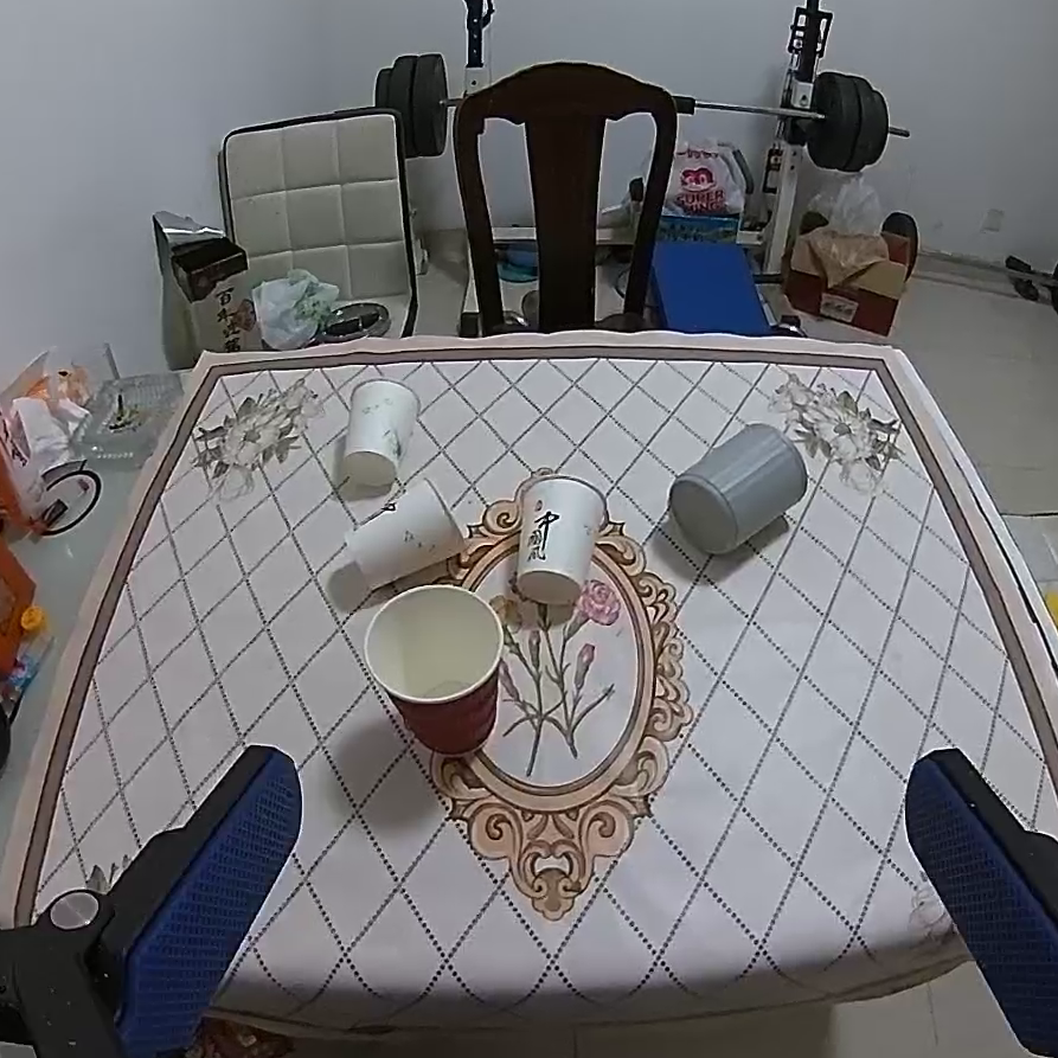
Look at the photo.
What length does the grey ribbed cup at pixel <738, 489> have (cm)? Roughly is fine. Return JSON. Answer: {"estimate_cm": 13}
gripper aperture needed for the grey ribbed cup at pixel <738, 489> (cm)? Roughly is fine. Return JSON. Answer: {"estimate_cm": 8}
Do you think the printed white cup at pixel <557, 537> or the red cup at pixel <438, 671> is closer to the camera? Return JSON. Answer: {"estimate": "red cup"}
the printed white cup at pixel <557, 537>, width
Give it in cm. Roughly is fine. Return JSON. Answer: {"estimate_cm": 6}
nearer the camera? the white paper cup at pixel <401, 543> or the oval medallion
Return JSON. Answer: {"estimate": "oval medallion"}
